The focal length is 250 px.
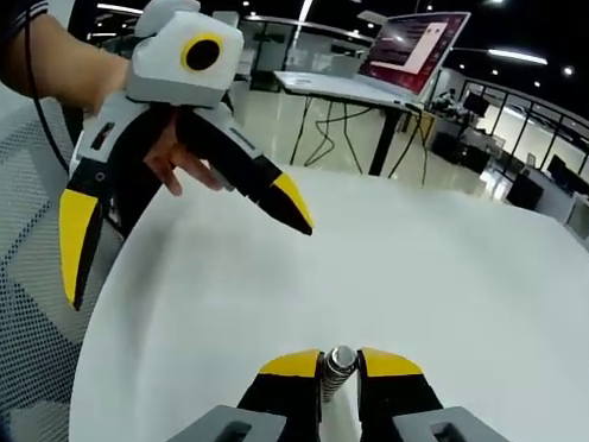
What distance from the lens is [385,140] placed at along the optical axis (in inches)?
26.37

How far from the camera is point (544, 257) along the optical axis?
318mm

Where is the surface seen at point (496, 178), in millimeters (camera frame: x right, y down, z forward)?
(3868, -936, 3694)

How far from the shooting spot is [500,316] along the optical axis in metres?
0.191

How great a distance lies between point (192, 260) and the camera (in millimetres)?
218

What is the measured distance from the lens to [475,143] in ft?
12.597

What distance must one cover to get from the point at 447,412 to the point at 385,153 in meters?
0.736

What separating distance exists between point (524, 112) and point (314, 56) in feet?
15.320

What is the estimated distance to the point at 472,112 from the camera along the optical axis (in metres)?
3.496

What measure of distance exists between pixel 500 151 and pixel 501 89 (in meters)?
1.576

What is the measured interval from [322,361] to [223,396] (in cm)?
7.2

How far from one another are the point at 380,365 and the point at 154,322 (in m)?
0.160

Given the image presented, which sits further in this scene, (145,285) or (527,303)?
(527,303)

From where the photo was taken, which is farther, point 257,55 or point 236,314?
point 257,55

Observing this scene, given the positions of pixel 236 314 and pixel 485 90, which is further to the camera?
pixel 485 90

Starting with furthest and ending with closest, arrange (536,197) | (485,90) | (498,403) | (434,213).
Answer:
(485,90) → (536,197) → (434,213) → (498,403)

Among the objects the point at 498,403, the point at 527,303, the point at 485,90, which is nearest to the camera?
the point at 498,403

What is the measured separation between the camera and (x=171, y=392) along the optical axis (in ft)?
0.383

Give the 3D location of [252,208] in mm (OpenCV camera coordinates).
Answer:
(-51, -15, 303)

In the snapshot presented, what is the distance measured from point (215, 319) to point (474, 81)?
6.619 m

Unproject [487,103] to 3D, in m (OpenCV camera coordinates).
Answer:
(3.426, -2.313, 3.277)

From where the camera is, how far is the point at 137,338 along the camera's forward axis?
0.143m

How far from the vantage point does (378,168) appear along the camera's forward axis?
2.347ft
